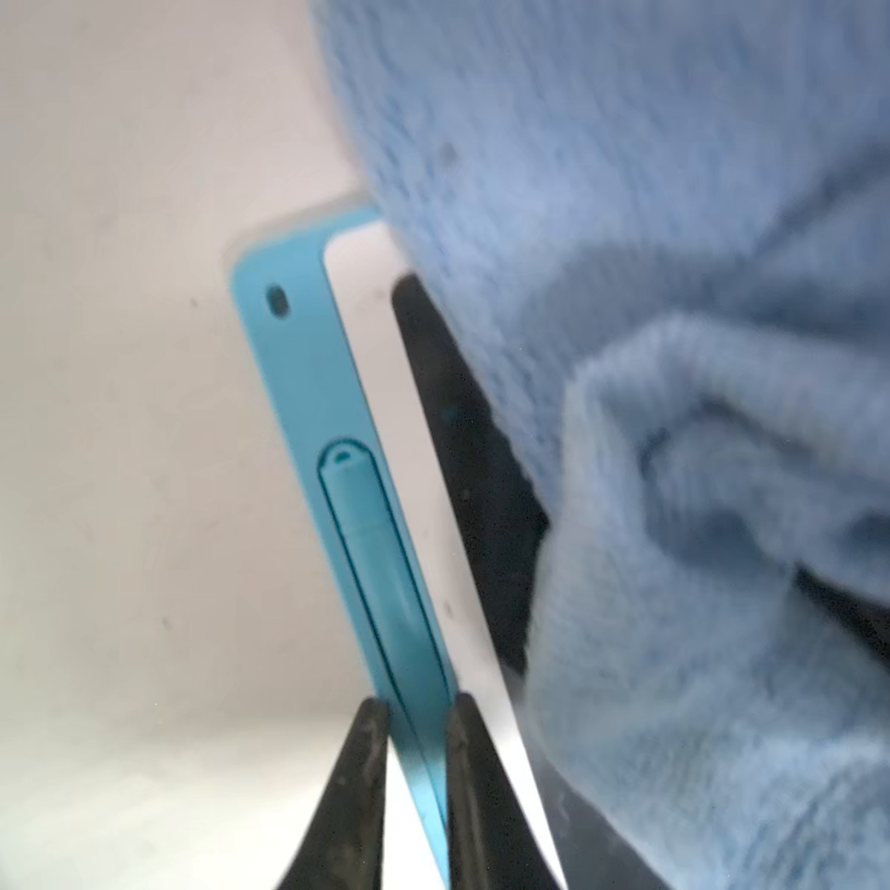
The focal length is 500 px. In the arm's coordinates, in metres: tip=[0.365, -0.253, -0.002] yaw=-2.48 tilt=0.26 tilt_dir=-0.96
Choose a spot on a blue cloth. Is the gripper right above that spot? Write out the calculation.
Blue cloth: pixel (770, 233)
Where the gripper would land: (419, 720)
Error right in the image ≈ 0.046 m
Error up in the image ≈ 0.081 m
Image right, in the arm's axes = (cos(yaw), sin(yaw)) = (cos(-2.48), sin(-2.48)) = (-0.789, -0.614)
Image up, in the arm's axes = (-sin(yaw), cos(yaw)) = (0.614, -0.789)
Move = error right × image right + error up × image up = 0.046 × (-0.789, -0.614) + 0.081 × (0.614, -0.789) = (0.013, -0.092) m
New position = tip + move = (0.365, -0.253) + (0.013, -0.092) = (0.378, -0.345) m
Length of the move = √(0.013² + (-0.092)²) = 0.093 m
Lined up (within 0.02 m)? 0.093 ≥ 0.02, so no
